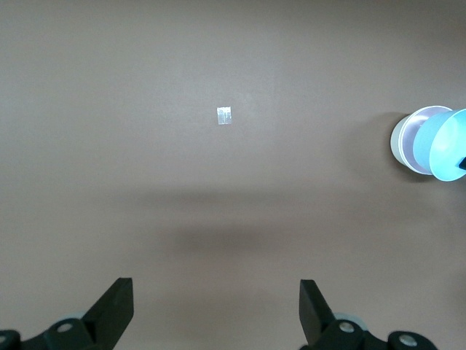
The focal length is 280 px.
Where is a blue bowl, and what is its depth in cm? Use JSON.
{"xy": [439, 145], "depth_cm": 42.8}
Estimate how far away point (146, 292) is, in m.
0.54
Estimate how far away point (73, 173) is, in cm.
51.0
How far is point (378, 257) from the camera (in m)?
0.56
